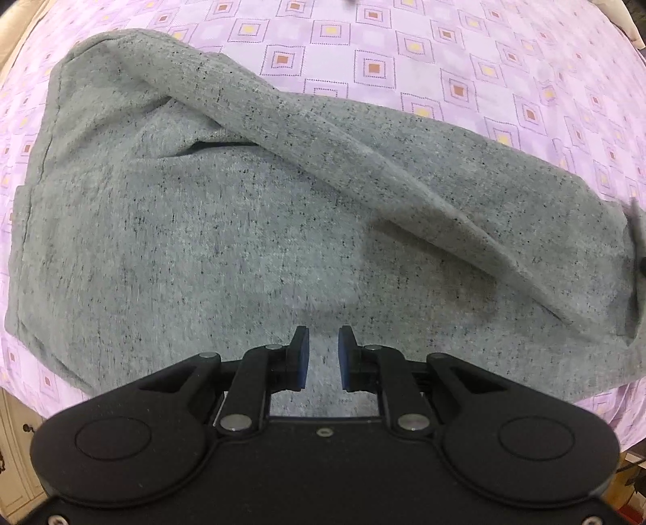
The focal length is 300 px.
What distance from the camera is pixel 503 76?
0.200 meters

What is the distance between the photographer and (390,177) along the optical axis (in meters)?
0.162

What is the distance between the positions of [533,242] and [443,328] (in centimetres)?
9.6

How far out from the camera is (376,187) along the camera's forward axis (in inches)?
6.64

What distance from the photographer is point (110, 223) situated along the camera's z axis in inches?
7.06

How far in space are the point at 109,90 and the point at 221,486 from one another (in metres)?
0.301

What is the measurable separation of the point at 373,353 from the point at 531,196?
0.577 ft

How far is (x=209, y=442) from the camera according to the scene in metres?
0.053

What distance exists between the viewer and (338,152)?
6.37 inches

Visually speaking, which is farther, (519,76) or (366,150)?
(519,76)

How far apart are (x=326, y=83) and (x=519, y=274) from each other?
0.192 m

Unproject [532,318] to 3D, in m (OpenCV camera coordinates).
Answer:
(0.155, 0.039, 0.187)

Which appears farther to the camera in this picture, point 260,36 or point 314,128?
point 260,36

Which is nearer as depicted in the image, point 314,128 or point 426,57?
point 314,128

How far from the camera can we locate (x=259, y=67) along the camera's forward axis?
0.193 metres

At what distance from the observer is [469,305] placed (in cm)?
18.7

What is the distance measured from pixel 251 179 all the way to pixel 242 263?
5.3 cm

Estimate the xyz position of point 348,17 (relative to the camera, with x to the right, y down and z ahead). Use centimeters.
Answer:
(1.9, -22.0, 19.9)

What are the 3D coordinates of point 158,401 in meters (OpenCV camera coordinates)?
(-0.043, 0.034, 0.062)

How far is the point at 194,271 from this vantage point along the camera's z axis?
181 mm

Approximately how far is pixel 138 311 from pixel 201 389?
5.72 inches
